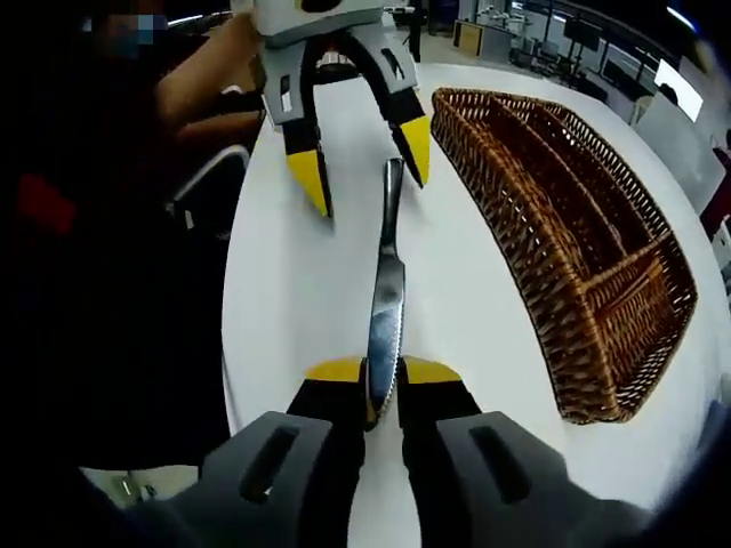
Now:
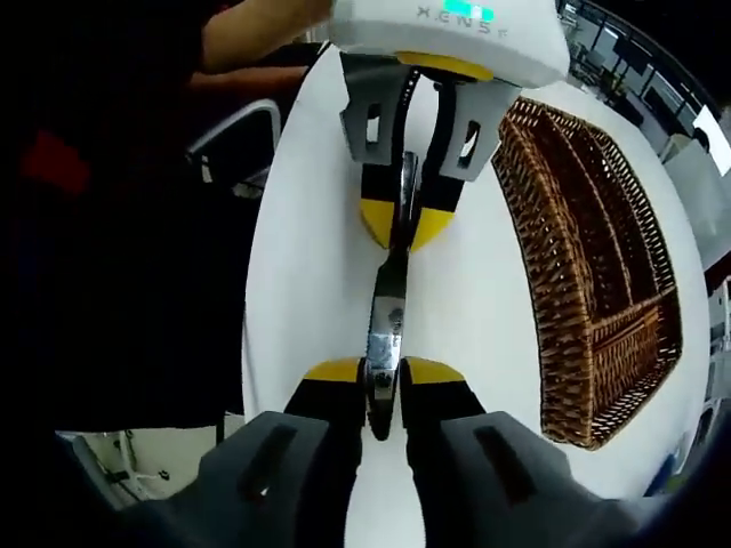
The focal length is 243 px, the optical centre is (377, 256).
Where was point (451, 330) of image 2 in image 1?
[428, 324]
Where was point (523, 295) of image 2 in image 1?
[503, 275]
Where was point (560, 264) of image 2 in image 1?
[532, 229]
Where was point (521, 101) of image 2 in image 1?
[467, 93]
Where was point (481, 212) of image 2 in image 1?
[442, 204]
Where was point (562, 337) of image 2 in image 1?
[555, 307]
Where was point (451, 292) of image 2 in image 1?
[422, 285]
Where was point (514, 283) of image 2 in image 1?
[490, 265]
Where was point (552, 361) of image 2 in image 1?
[551, 336]
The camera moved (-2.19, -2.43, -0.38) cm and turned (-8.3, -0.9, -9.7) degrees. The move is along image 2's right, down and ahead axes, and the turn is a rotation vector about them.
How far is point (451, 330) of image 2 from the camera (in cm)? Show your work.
Match in image 1: (428, 324)
Lens distortion: small
With the camera's turn undone = (428, 324) rotated by (8.3, 0.9, 9.7) degrees = (421, 295)
Parallax in y = 295 − 330 = -35 px
Pixels from centre = 295 − 256 = 39 px
Depth = (focal length × move down − pixels from centre × move ahead) ÷ parallax = (243 × (-2.43) − 39 × (-0.38)) ÷ (-35) = (-590.49 − (-14.82)) ÷ (-35) = -575.67 ÷ (-35) = 16.4 cm
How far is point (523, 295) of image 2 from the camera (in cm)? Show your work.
Match in image 1: (503, 275)
Lens distortion: too large to triangulate
Depth by eye ≈ 16.5 cm
